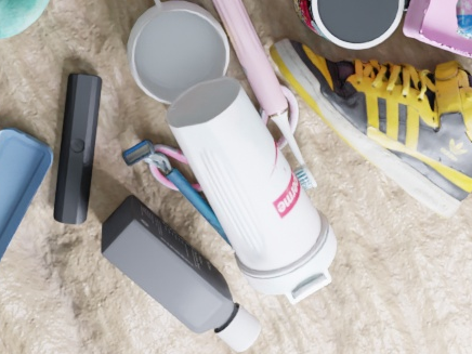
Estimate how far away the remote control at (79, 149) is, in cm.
95.5
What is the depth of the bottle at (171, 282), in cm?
94.1
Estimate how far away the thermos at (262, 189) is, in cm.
89.5
